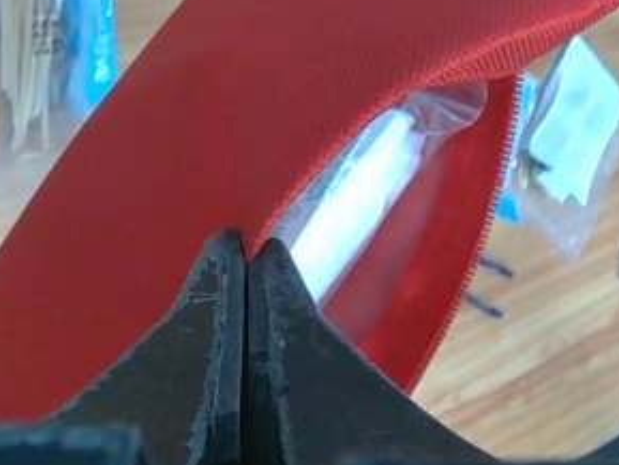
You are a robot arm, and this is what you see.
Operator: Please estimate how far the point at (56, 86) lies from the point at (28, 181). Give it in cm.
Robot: ~4.1 centimeters
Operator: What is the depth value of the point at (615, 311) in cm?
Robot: ~62.8 centimeters
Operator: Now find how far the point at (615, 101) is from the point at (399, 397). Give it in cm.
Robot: ~56.7 centimeters
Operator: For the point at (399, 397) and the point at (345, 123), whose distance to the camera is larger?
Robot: the point at (345, 123)
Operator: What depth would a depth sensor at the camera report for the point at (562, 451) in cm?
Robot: ~59.7 centimeters
